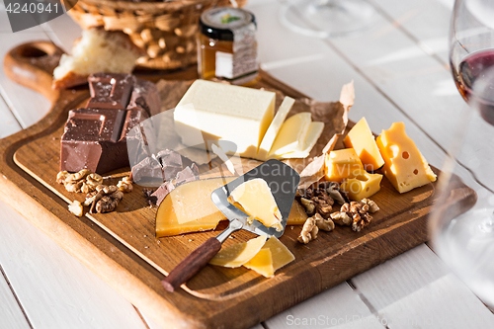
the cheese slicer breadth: 0.077 m
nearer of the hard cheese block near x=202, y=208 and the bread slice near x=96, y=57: The hard cheese block
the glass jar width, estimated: 0.072 m
